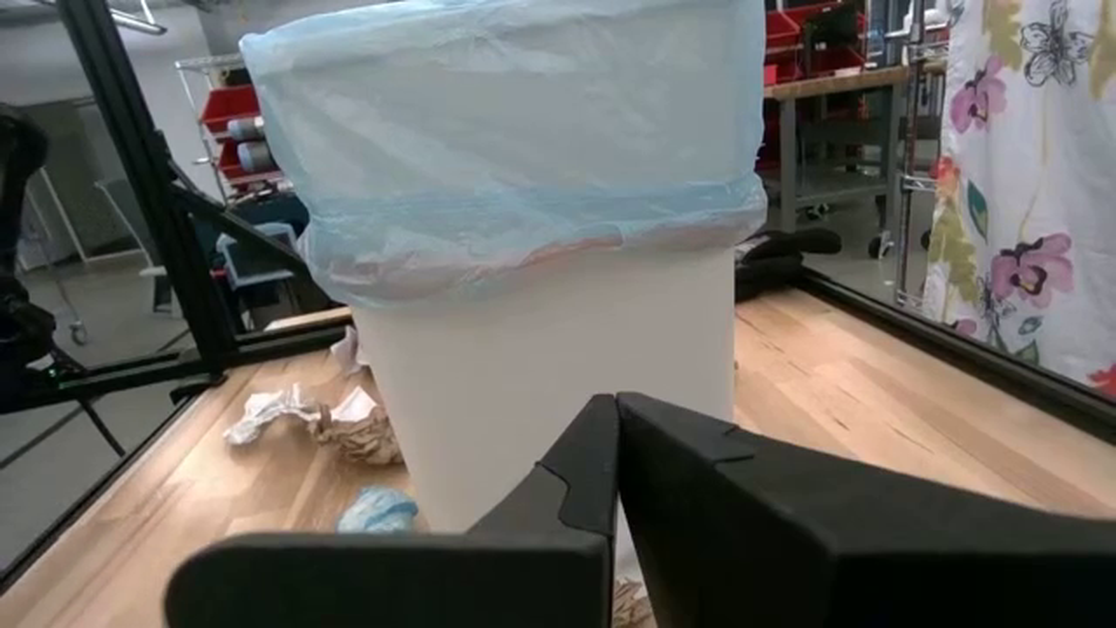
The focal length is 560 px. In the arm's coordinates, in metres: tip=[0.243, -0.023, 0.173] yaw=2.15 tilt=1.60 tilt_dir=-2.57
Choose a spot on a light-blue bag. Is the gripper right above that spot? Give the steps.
Light-blue bag: at (506, 129)
Going straight down, the gripper lands: below the image
Gap right in the image ≈ -0.022 m
Gap up in the image ≈ 0.128 m
Image right, in the arm's axes = (cos(yaw), sin(yaw)) = (cos(2.15), sin(2.15)) = (-0.547, 0.837)
Image up, in the arm's axes = (-sin(yaw), cos(yaw)) = (-0.837, -0.547)
Move = gap right * image right + gap up * image up = -0.022 * (-0.547, 0.837) + 0.128 * (-0.837, -0.547) = (-0.095, -0.088) m
Goal = tip + move = (0.243, -0.023) + (-0.095, -0.088) = (0.148, -0.111) m
Distance to move = sqrt((-0.095)^2 + (-0.088)^2) = 0.129 m
Lined up (within 0.02 m)? 0.129 >= 0.02, so no
